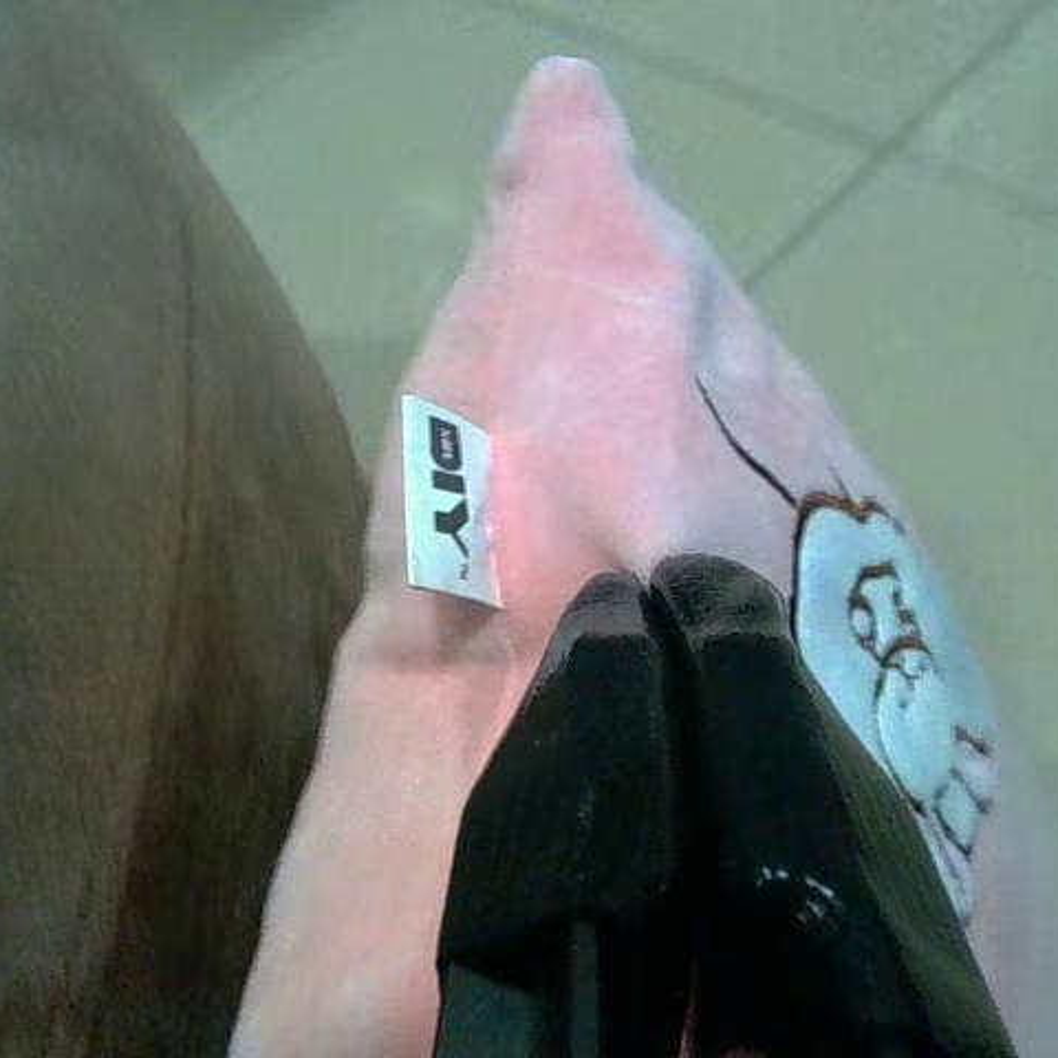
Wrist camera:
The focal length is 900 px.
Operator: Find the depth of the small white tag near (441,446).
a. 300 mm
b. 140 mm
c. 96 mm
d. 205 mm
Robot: b
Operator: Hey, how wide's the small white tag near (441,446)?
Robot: 12 mm
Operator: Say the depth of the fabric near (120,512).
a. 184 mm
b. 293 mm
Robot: a
